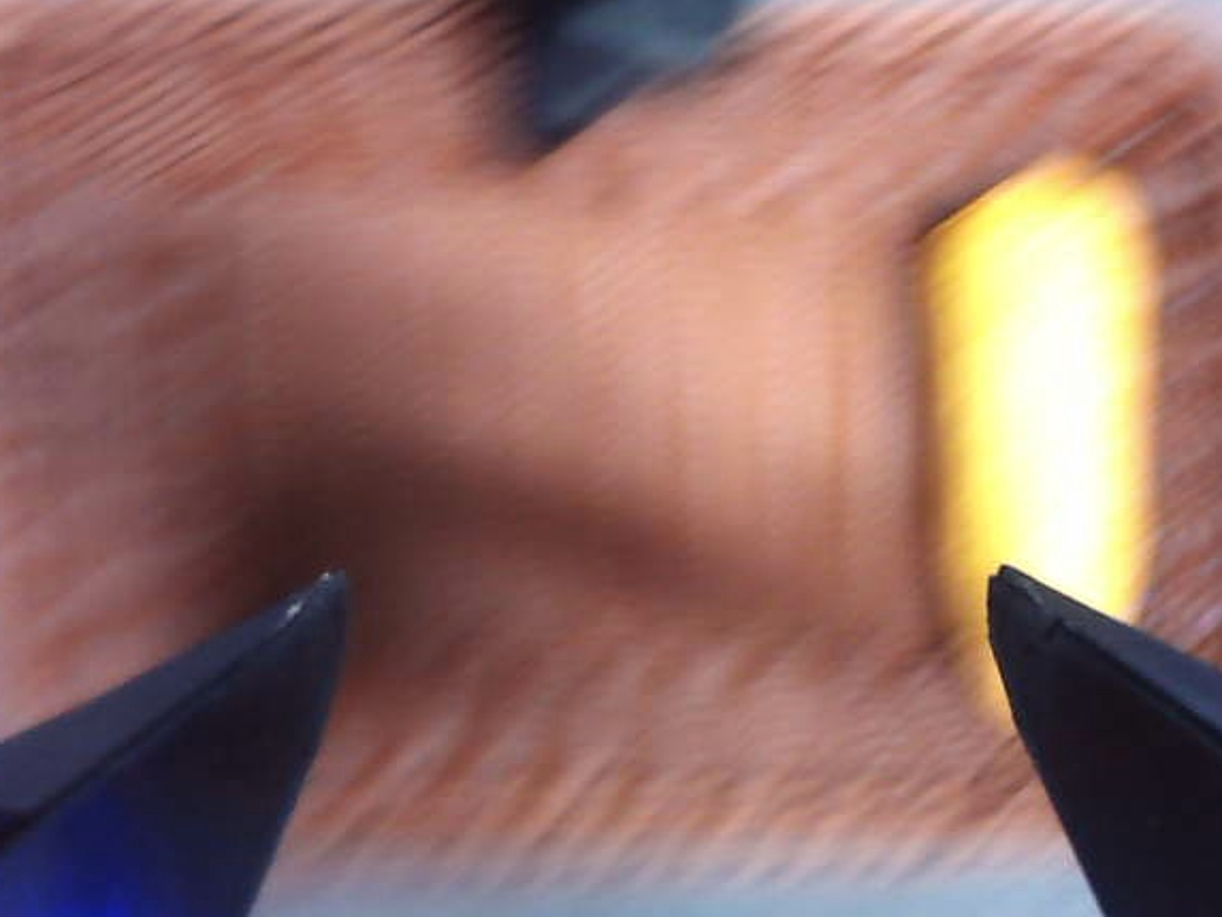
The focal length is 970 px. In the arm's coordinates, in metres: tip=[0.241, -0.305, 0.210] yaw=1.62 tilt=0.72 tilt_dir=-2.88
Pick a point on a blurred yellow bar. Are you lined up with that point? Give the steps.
Blurred yellow bar: pixel (1037, 408)
Going straight down, the gripper lands at: (765, 676)
Offset right in the picture ≈ 0.072 m
Offset up in the picture ≈ 0.060 m
Picture right, in the arm's axes = (cos(yaw), sin(yaw)) = (cos(1.62), sin(1.62)) = (-0.049, 0.999)
Picture up, in the arm's axes = (-sin(yaw), cos(yaw)) = (-0.999, -0.049)
Move = offset right · picture right + offset up · picture up = 0.072 · (-0.049, 0.999) + 0.060 · (-0.999, -0.049) = (-0.063, 0.069) m
New position = tip + move = (0.241, -0.305) + (-0.063, 0.069) = (0.178, -0.236) m
Length of the move = √((-0.063)² + 0.069²) = 0.093 m
Lined up (within 0.02 m)? 0.093 ≥ 0.02, so no
